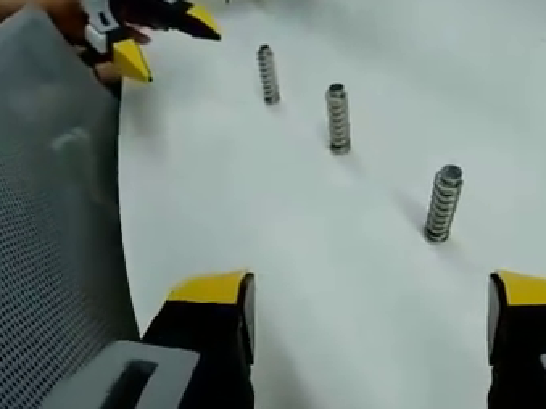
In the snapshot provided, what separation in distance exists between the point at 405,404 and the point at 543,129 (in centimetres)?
26.4

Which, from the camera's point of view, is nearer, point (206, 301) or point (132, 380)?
point (132, 380)

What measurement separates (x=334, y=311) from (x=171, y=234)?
0.128 metres

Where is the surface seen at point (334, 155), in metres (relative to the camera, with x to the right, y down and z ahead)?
(0.048, -0.039, 0.266)

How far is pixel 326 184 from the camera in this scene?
24.8cm

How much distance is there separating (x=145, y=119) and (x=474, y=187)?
33.1 centimetres

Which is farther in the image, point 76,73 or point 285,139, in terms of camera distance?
point 76,73

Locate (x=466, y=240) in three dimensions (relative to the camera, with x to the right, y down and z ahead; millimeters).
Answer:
(119, 28, 191)

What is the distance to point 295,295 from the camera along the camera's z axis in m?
0.196

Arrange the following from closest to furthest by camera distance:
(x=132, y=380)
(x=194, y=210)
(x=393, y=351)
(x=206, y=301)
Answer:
(x=132, y=380)
(x=206, y=301)
(x=393, y=351)
(x=194, y=210)

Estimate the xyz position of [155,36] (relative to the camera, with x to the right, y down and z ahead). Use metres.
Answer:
(-0.234, -0.290, 0.554)

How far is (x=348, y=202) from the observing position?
0.764 feet

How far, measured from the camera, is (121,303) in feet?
0.813

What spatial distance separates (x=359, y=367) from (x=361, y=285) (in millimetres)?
50

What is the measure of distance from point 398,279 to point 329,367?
0.217 feet

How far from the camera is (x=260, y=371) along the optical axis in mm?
171

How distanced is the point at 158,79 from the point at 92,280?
28.5 cm

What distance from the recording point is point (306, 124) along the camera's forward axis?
299 mm

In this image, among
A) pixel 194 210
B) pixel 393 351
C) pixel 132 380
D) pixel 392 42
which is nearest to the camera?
pixel 132 380

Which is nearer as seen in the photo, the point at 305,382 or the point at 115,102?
the point at 305,382

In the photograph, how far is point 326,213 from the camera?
231 millimetres

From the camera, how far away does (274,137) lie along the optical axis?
29.5 centimetres

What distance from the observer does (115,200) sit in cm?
32.9
